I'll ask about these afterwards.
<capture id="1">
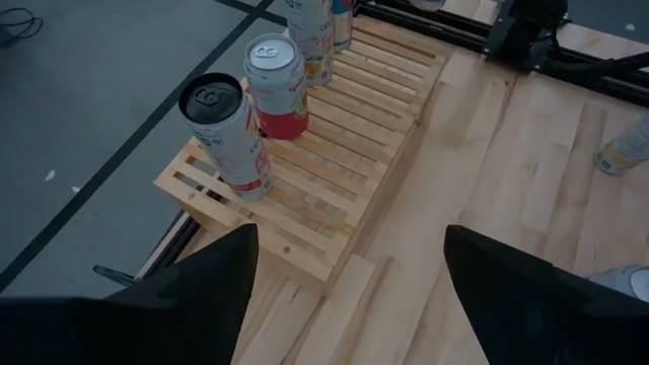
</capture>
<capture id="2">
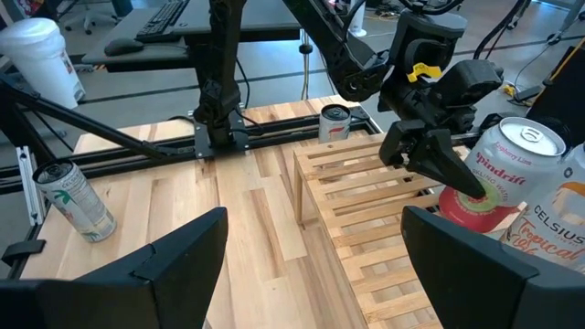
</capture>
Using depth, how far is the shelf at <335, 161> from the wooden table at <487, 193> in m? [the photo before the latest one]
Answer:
0.320m
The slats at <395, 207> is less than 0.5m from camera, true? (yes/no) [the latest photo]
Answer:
yes
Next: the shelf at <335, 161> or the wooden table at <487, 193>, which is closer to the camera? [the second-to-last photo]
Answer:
the shelf
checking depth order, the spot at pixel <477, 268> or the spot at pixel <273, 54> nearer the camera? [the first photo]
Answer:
the spot at pixel <477, 268>
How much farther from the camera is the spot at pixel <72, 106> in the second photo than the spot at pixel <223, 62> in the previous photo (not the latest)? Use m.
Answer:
0.561m
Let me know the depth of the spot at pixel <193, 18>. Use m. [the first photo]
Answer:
2.100m
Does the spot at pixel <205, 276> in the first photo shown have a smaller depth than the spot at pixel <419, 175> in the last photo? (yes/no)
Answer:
yes
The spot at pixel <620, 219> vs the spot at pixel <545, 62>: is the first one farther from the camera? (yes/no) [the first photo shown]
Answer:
no
